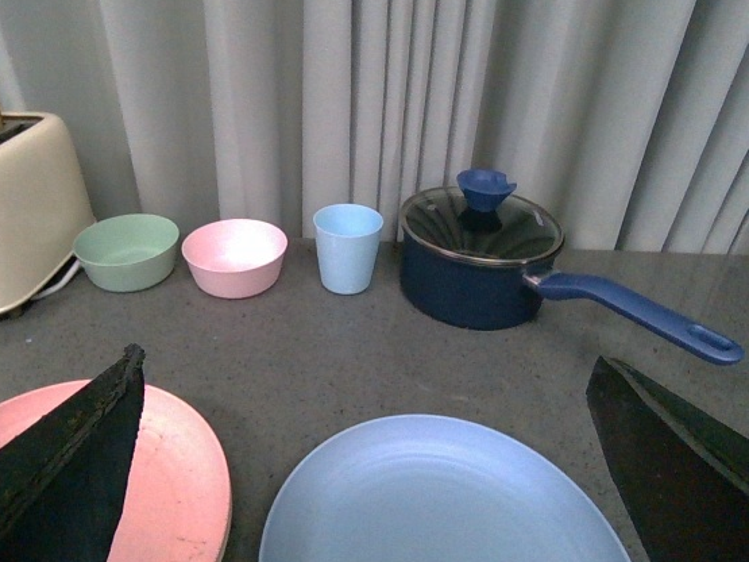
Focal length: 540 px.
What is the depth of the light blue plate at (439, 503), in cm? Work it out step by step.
Physical size ≈ 20.4 cm
Edges: (280, 491), (582, 491)
Apparent size = 582 - 280 = 302 px
Depth = focal length × physical size / apparent size = 540 × 20.4 / 302 = 36.5 cm
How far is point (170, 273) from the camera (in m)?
0.629
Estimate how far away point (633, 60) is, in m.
0.575
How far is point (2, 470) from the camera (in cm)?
6.9
